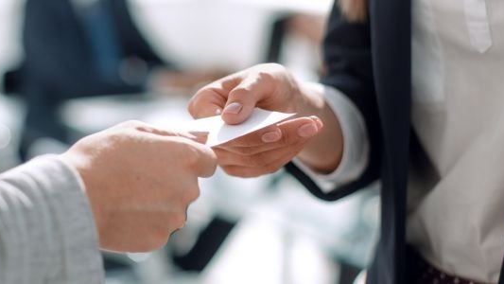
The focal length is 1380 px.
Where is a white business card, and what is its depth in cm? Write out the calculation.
Position in the image: (229, 130)
Endpoints: (162, 126), (294, 114)
Size in pixels = sqrt((294 - 162)**2 + (126 - 114)**2) = 133 px
True size ~ 8.3 cm
Depth = focal length * true size / size in pixels = 1380 * 8.3 / 133 = 86.1 cm
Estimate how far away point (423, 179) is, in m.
0.937
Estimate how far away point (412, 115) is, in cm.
92.9
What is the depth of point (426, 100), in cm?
91.5
